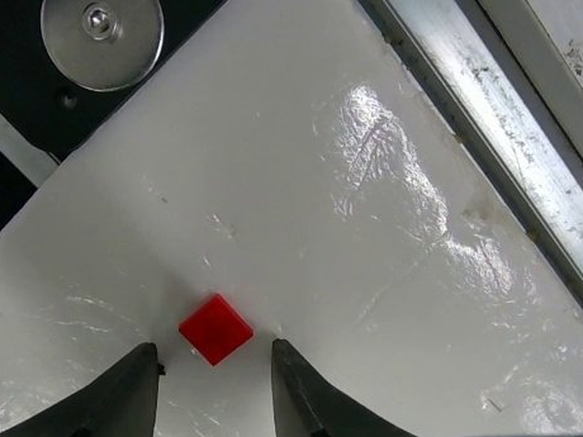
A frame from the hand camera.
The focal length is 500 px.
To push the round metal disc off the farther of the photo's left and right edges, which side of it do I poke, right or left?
left
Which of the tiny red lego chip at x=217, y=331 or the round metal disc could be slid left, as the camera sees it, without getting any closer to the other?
the round metal disc
